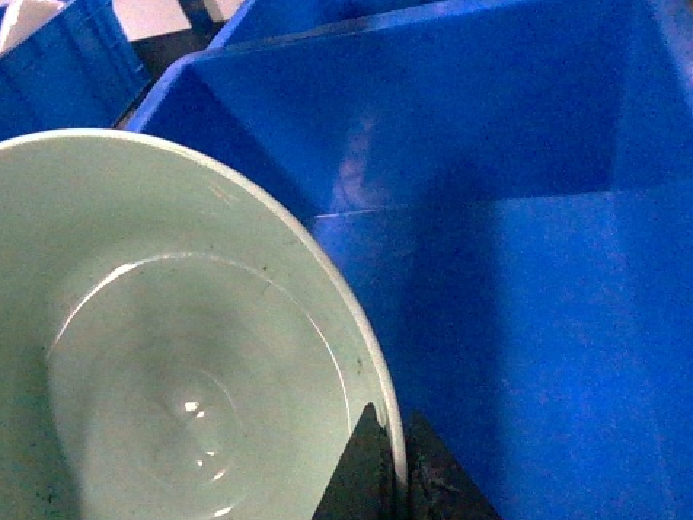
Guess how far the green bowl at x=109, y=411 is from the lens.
about 142mm
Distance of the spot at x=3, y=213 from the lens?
about 121mm
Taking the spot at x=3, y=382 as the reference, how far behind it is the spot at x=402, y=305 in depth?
about 321mm
